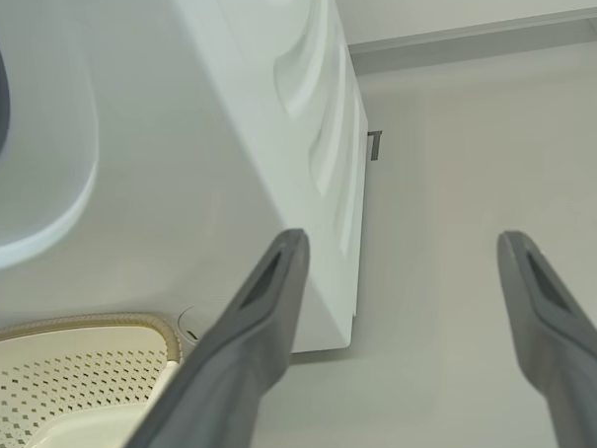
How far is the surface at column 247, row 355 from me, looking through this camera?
~7.6 centimeters.
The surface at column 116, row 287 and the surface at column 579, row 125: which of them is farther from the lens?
The surface at column 579, row 125.
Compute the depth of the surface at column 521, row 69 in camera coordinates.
~78.9 centimeters.
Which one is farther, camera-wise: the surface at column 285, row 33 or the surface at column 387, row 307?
The surface at column 387, row 307.
